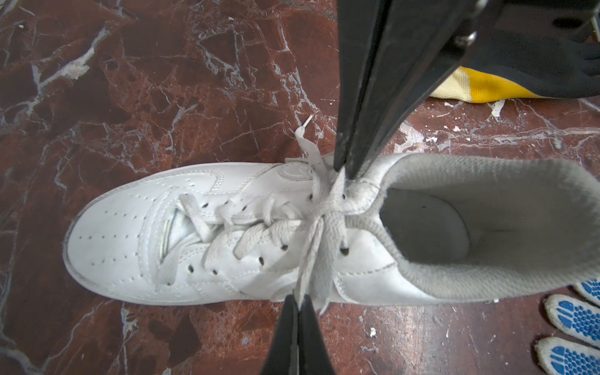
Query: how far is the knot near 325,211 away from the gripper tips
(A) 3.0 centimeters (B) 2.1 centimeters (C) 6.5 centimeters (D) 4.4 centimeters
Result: D
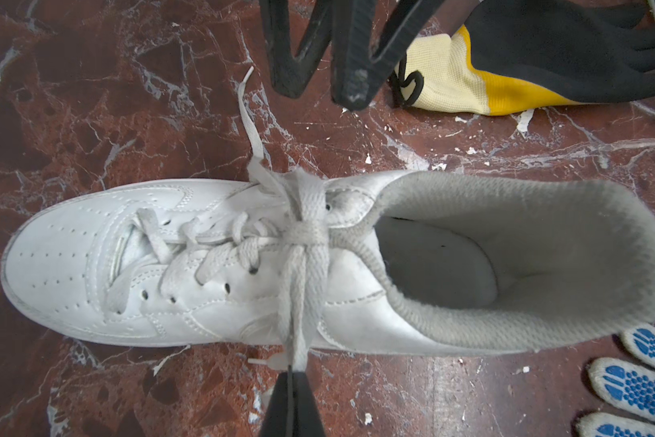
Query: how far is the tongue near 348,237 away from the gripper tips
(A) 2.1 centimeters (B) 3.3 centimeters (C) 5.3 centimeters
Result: C
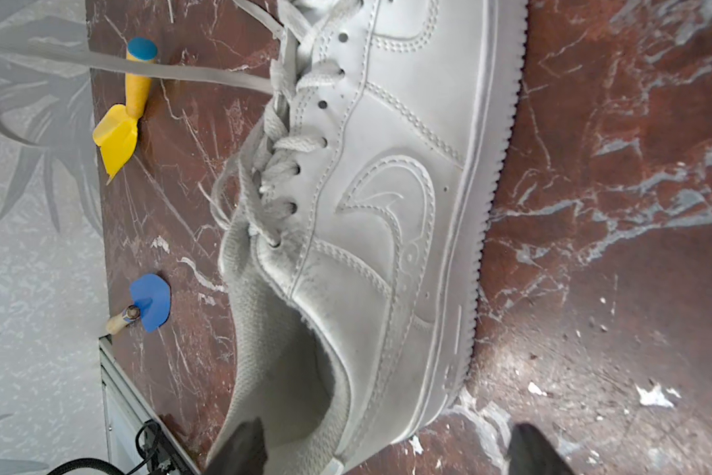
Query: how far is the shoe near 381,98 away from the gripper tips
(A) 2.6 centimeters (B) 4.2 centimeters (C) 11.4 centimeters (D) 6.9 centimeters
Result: C
